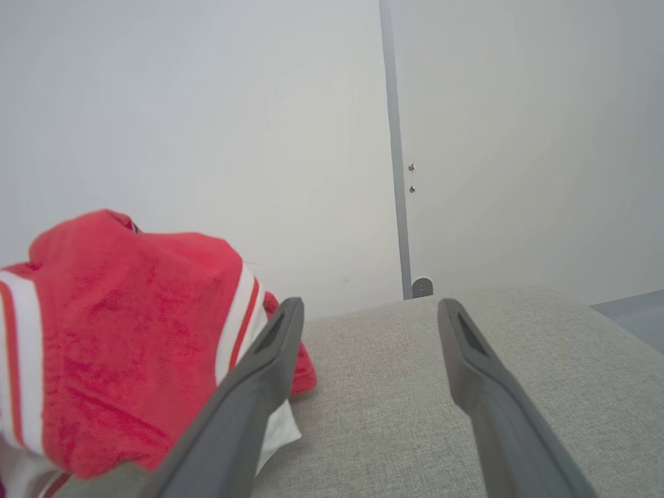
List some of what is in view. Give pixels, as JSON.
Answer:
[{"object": "garment", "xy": [119, 325]}]

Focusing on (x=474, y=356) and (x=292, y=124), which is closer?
(x=474, y=356)

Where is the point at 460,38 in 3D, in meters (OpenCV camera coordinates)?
(0.196, -0.321, 0.522)

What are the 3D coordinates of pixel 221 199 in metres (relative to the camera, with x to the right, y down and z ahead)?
(-0.161, -0.072, 0.530)

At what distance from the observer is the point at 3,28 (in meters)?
0.445

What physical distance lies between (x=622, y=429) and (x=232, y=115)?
54.0 cm

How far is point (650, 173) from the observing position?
63.1 cm

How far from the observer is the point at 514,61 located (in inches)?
21.29

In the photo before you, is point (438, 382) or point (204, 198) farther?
point (204, 198)

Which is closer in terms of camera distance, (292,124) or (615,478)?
(615,478)

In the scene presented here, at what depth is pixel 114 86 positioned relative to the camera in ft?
1.559

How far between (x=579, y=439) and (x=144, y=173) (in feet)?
1.877

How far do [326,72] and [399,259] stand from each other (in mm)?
304

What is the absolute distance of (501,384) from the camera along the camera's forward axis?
70mm

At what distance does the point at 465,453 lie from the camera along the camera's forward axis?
0.202 meters

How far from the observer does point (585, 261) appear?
681mm

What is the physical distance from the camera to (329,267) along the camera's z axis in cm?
58.0

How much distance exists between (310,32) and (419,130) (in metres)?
0.214
